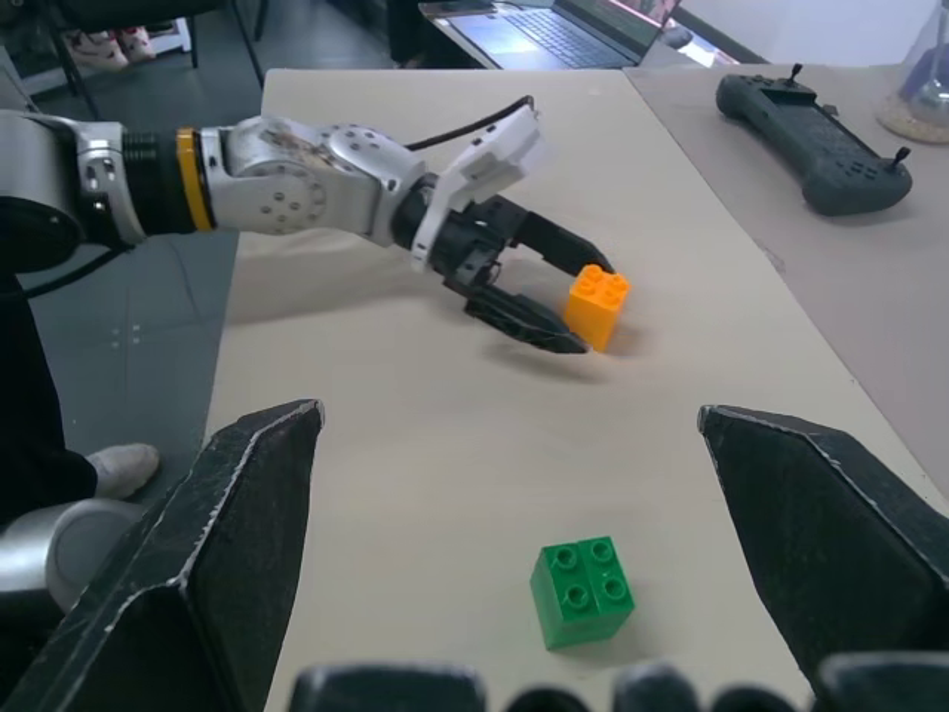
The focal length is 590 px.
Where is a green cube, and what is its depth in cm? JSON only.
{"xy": [586, 592], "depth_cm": 22.9}
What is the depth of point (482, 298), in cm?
34.2
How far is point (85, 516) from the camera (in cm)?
36.8
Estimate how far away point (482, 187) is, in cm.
32.5
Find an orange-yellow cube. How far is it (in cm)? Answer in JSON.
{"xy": [596, 304], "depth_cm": 34.7}
